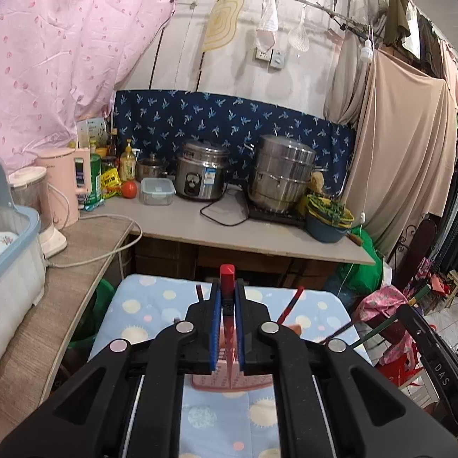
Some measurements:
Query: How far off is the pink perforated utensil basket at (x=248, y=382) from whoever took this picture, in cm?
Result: The camera is 32.9 centimeters from the pink perforated utensil basket at (x=248, y=382).
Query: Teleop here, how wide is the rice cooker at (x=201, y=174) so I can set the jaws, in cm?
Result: I'd say 23.2 centimeters.
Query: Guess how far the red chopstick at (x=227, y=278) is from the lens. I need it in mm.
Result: 107 millimeters or so.
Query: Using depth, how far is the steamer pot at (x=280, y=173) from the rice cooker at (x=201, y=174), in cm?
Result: Close to 34.4 centimeters.
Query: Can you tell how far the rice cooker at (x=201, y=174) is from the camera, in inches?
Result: Depth: 36.8 inches.
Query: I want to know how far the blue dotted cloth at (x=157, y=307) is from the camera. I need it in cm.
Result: I'd say 50.2 centimeters.
